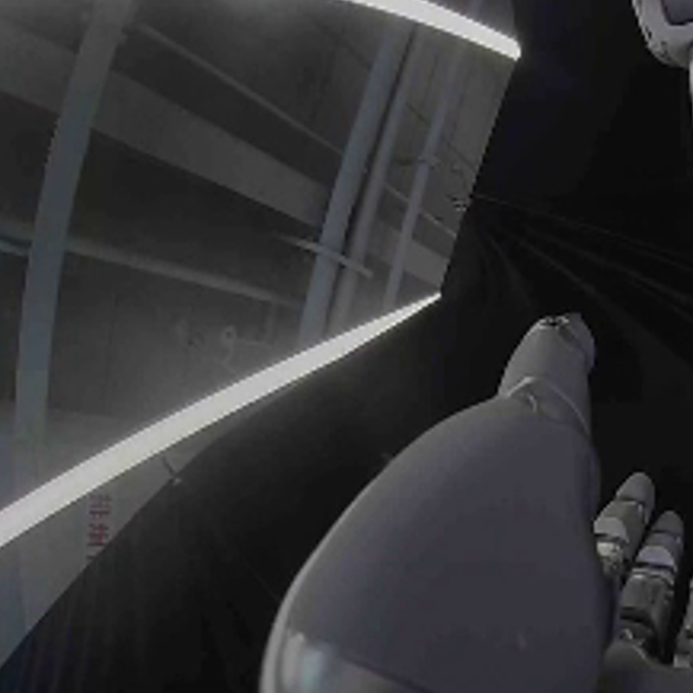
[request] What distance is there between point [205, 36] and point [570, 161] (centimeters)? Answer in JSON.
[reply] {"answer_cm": 183.1}
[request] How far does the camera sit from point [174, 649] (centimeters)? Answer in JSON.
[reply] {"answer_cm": 67.2}
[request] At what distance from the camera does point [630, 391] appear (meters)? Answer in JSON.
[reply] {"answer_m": 0.820}
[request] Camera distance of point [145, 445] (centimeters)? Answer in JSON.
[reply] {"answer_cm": 149.8}
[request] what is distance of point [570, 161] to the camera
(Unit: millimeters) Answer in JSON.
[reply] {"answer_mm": 1240}
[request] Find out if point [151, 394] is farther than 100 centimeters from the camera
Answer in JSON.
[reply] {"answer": true}
